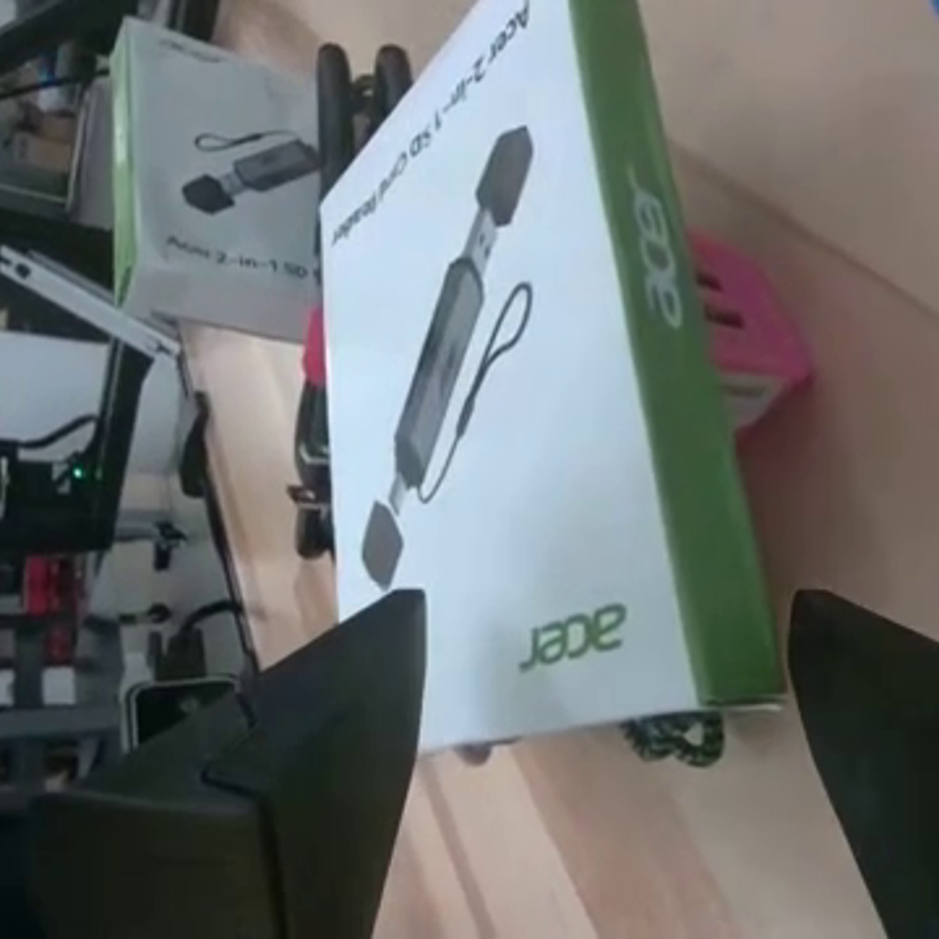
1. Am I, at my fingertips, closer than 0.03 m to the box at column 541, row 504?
yes
